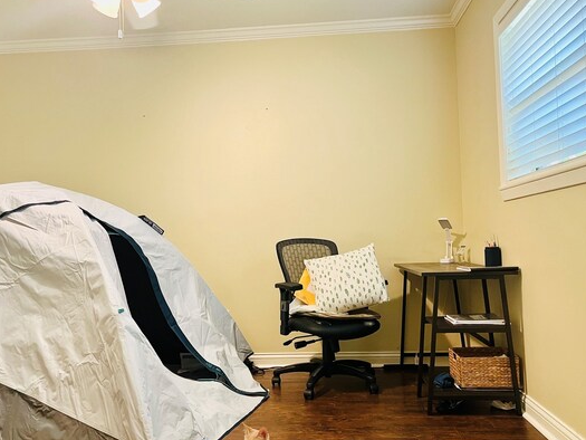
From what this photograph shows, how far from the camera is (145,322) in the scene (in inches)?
108

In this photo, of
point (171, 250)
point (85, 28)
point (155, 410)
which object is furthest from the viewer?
point (85, 28)

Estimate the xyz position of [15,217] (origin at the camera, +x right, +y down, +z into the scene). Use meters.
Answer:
(-1.21, -0.01, 1.91)

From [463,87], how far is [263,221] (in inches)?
67.0

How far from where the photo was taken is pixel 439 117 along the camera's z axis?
3299 mm

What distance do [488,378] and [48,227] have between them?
223 cm

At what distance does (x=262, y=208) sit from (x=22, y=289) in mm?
1809

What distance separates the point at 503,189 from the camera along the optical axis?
2.49m

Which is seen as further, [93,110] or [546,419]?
[93,110]

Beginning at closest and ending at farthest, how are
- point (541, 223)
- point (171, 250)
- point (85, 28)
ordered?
point (541, 223)
point (171, 250)
point (85, 28)

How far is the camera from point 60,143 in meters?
3.46

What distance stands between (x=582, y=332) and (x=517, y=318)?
578 mm

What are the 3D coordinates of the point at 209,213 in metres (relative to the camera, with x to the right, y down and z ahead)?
(-0.64, -0.05, 3.38)

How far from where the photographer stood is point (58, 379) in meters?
1.70

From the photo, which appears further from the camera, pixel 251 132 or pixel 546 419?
pixel 251 132

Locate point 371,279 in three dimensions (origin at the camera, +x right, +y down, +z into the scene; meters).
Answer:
(0.46, 0.35, 2.65)

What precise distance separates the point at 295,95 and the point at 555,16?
1781 mm

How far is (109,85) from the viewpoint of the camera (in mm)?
3450

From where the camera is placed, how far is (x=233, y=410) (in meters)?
2.33

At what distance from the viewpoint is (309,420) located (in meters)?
2.28

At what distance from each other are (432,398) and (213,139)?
2.29m

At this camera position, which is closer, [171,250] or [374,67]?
[171,250]

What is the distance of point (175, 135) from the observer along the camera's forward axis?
11.2 ft
